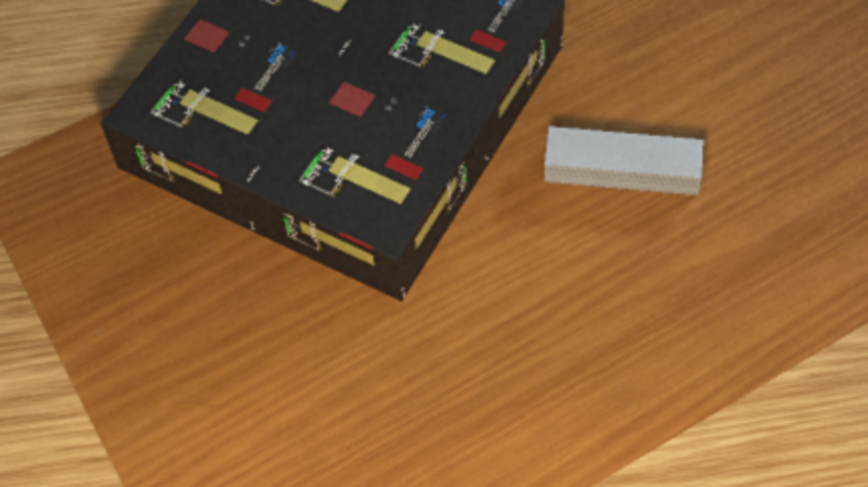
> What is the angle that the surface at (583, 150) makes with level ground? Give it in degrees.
0
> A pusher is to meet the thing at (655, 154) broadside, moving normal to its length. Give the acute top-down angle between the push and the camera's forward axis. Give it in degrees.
8
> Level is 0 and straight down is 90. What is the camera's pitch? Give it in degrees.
60
